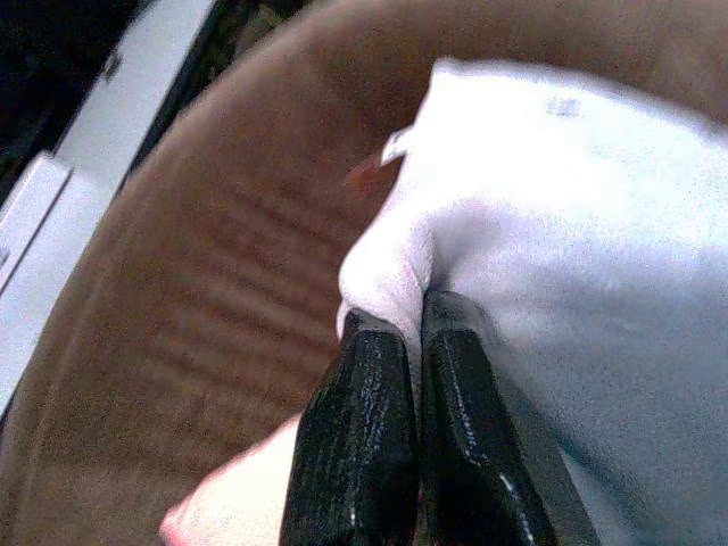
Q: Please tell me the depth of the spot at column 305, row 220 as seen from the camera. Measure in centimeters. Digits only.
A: 46.2
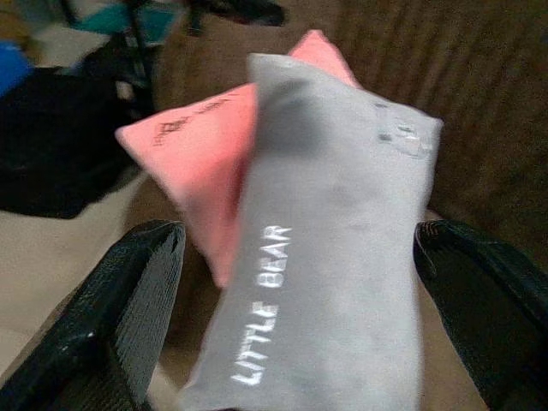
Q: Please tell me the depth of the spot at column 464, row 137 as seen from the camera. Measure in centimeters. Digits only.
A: 52.5
